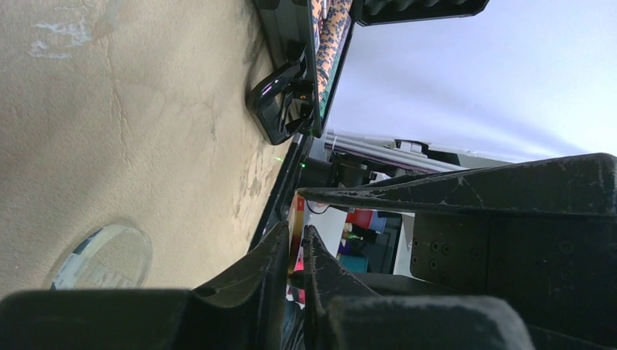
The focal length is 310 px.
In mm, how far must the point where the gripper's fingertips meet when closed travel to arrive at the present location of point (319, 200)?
18

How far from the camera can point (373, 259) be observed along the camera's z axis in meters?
2.980

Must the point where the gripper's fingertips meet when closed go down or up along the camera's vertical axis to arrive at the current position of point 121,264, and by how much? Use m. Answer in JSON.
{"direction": "down", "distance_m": 0.021}

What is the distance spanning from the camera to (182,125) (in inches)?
7.86

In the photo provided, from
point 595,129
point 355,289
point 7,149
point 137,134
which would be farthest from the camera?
point 595,129

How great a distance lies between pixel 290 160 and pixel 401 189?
0.423 metres

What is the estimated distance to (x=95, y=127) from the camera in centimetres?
13.4

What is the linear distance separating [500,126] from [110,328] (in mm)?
911

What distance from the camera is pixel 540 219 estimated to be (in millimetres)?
123

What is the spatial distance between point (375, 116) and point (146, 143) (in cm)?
74.4

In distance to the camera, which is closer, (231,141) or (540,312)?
(540,312)

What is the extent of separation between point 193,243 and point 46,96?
0.172 metres

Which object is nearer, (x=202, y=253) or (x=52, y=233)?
(x=52, y=233)

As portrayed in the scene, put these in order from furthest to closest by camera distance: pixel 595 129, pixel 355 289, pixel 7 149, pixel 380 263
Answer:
pixel 380 263 > pixel 595 129 > pixel 7 149 > pixel 355 289

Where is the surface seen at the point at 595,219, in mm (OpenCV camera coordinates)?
(98, 15, 107)

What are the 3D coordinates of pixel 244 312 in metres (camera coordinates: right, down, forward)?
(-0.010, 0.020, 0.046)

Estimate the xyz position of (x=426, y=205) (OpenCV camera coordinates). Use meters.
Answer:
(0.048, 0.012, 0.133)

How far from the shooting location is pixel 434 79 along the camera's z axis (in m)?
0.698

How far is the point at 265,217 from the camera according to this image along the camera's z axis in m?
0.487

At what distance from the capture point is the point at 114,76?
137 millimetres

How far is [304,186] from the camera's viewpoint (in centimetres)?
58.4

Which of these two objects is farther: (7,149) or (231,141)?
(231,141)

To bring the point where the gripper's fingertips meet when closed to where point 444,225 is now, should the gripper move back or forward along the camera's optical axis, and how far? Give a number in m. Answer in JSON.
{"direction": "forward", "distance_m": 0.020}

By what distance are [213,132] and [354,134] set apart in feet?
2.406

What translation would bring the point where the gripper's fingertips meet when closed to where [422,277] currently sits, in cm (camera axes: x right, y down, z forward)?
(6.9, 3.2, 2.7)

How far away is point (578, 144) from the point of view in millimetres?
771

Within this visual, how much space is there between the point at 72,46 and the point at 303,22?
169 mm
